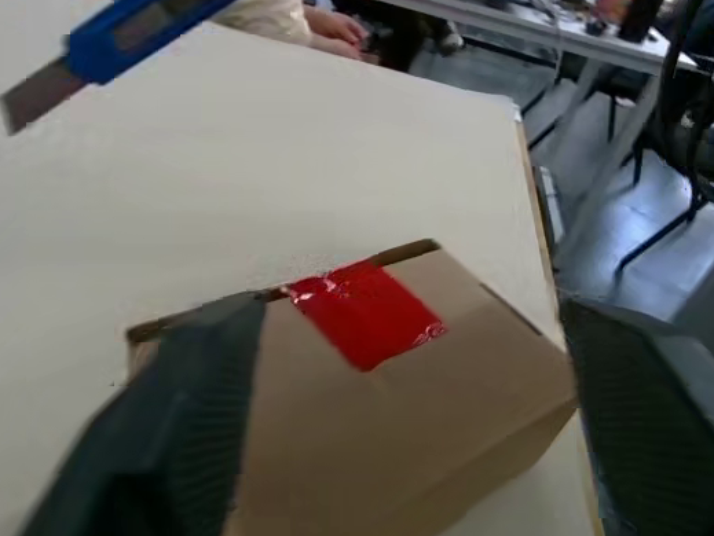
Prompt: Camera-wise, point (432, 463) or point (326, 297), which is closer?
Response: Point (432, 463)

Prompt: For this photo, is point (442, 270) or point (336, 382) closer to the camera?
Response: Point (336, 382)

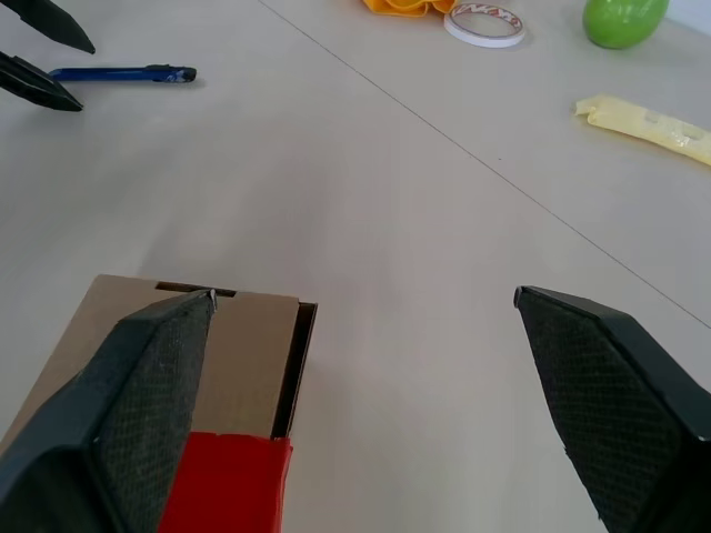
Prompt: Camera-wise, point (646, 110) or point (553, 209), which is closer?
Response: Point (553, 209)

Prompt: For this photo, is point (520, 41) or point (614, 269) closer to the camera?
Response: Point (614, 269)

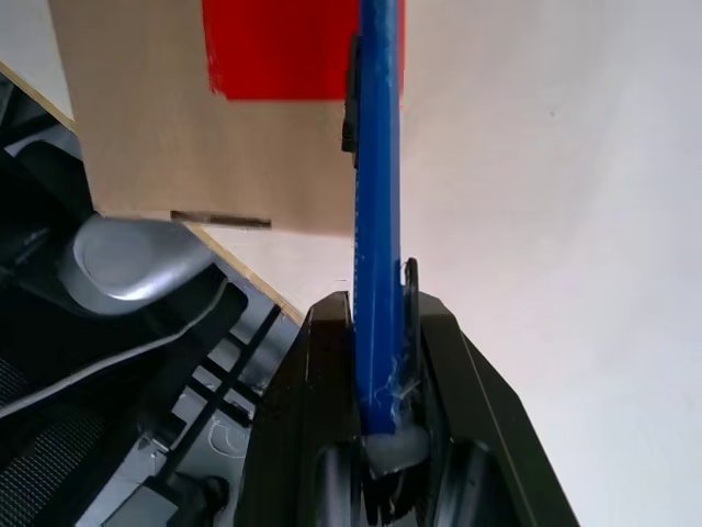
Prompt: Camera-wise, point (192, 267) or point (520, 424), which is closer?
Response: Point (520, 424)

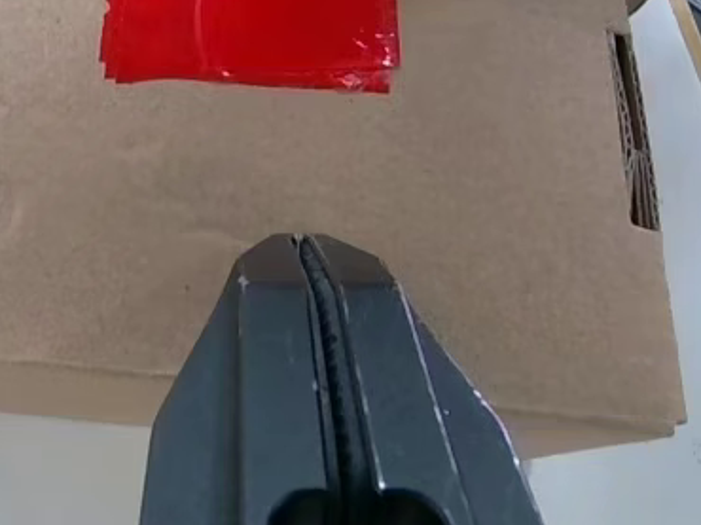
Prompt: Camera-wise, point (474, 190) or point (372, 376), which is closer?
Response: Point (372, 376)

